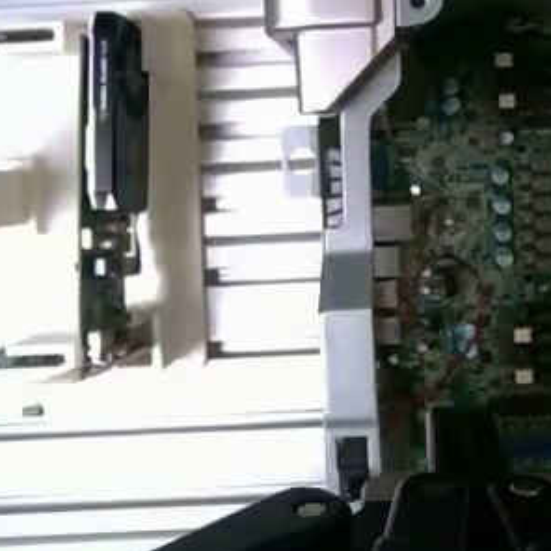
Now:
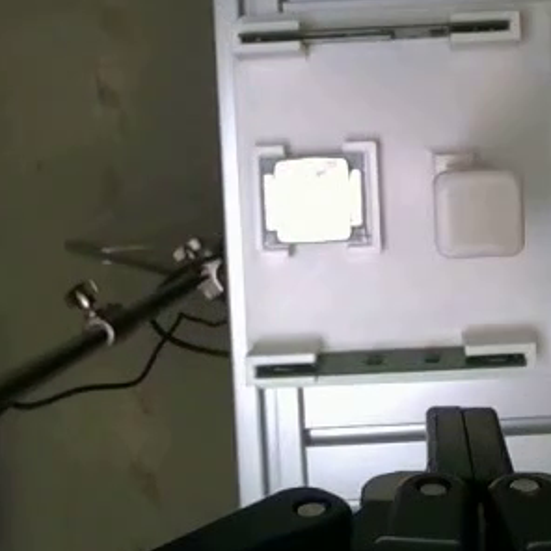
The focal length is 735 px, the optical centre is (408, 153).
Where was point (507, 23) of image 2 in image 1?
[52, 33]
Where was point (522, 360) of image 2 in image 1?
[60, 360]
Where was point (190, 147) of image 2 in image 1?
hidden
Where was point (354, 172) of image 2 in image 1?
out of view
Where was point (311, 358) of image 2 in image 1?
out of view
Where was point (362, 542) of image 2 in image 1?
on the gripper
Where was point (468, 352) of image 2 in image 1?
[7, 352]
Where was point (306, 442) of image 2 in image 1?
out of view
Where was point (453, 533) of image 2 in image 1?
on the gripper
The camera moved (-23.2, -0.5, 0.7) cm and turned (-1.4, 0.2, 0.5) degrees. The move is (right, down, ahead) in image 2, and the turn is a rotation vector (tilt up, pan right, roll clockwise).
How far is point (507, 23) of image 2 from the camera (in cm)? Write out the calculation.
In image 1: (52, 33)
Lens distortion: small
Corrected for the turn = (52, 33) rotated by (1.4, -0.2, -0.5) degrees = (46, 17)
Disparity in x = 46 - 507 = -461 px
Pixels from centre = 46 - 408 = -362 px
Depth = (focal length * move right - pixels from centre * move ahead) / disparity = (735 * (-23.2) - (-362) * 0.7) / (-461) = (-17052 - (-253.4)) / (-461) = -16798.6 / (-461) = 36.4 cm
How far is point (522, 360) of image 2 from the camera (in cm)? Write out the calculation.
In image 1: (60, 360)
Lens distortion: small
Corrected for the turn = (60, 360) rotated by (1.4, -0.2, -0.5) degrees = (61, 344)
Disparity in x = 61 - 522 = -461 px
Pixels from centre = 61 - 408 = -347 px
Depth = (focal length * move right - pixels from centre * move ahead) / disparity = (735 * (-23.2) - (-347) * 0.7) / (-461) = (-17052 - (-242.9)) / (-461) = -16809.1 / (-461) = 36.5 cm
